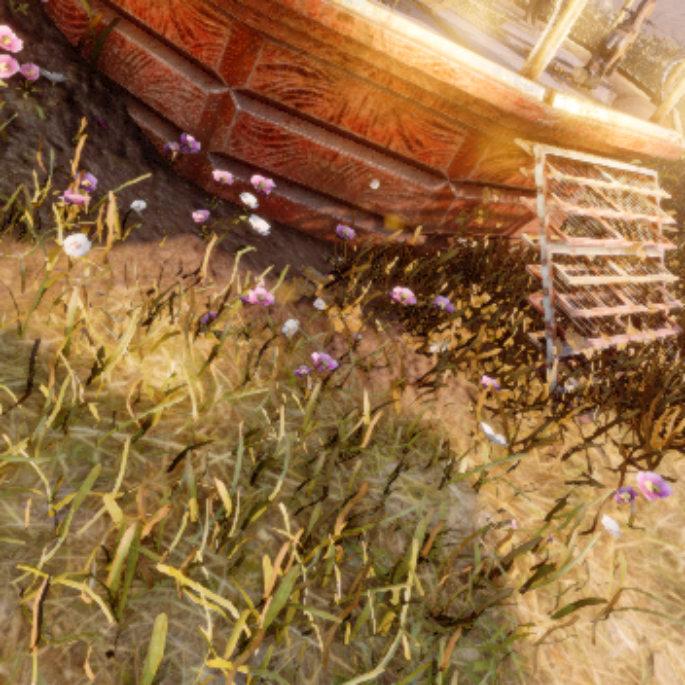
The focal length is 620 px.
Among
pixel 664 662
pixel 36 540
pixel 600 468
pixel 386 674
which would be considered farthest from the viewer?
pixel 600 468

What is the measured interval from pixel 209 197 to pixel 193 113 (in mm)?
641

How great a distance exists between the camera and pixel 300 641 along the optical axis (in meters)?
2.37

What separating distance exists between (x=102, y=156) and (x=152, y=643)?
3464 mm

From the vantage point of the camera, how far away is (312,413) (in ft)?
11.1

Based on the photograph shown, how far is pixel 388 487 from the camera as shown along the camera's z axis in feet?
9.87

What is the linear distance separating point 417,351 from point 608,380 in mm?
1394

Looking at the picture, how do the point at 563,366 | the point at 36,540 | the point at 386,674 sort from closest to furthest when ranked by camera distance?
the point at 36,540, the point at 386,674, the point at 563,366

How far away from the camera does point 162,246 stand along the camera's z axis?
404 cm

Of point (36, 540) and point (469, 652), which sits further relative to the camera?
point (469, 652)

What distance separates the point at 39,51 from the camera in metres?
4.38

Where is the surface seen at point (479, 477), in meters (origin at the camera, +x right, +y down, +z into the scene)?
(0.72, 0.68, 3.42)

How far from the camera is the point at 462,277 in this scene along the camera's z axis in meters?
5.11

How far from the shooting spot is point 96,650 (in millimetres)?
2061

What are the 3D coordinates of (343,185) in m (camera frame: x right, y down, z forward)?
(0.01, -1.24, 4.72)

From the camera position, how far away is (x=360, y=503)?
9.93 ft

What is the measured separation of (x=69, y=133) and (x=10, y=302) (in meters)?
1.72

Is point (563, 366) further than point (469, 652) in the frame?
Yes

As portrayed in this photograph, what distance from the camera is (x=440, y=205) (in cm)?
493

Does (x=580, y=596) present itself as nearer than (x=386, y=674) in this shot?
No

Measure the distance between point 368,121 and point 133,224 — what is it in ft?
6.02

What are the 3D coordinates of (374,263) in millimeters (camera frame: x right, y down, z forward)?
(243, -625, 4669)

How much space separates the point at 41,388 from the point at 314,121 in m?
2.81
